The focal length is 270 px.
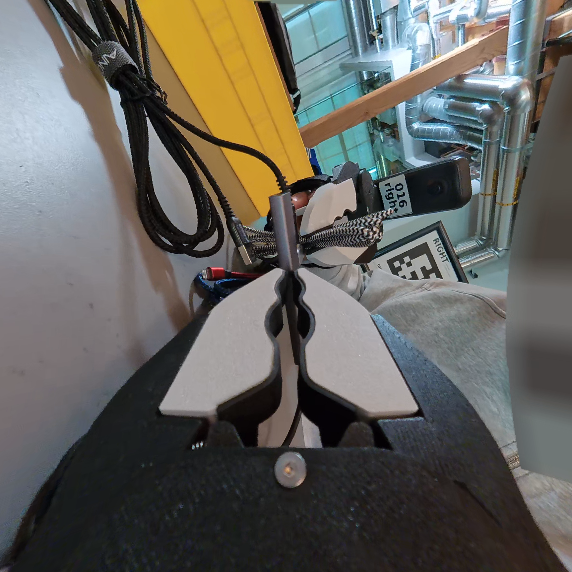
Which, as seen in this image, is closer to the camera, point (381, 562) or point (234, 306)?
point (381, 562)

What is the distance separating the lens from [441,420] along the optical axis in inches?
2.36

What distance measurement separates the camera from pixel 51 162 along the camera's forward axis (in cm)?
10.6

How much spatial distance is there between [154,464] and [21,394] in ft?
0.145

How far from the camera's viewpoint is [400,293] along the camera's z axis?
0.430m

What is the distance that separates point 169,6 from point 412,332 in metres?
0.447

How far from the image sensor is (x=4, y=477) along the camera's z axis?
6.2cm

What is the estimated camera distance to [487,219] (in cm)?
277.1

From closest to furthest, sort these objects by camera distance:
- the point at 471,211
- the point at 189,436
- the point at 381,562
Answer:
the point at 381,562, the point at 189,436, the point at 471,211

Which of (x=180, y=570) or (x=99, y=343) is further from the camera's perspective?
(x=99, y=343)

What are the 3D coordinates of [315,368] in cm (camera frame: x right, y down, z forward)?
(0.9, 2.3, 7.4)

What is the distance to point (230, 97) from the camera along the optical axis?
31.1 cm

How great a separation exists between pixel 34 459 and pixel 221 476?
0.054 m

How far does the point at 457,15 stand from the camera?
7.522 feet

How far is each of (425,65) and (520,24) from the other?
0.681m

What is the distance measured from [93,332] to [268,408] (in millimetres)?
68

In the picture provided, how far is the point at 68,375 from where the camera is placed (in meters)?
0.083

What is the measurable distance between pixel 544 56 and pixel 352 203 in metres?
3.429

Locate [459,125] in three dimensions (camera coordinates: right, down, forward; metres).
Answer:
(2.042, -1.870, 3.051)

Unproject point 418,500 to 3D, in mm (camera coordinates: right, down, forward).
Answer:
(23, 37, 45)

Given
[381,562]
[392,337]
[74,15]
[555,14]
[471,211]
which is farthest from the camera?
[471,211]

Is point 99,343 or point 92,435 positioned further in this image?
point 99,343

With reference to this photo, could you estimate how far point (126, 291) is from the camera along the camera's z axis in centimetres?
11.6
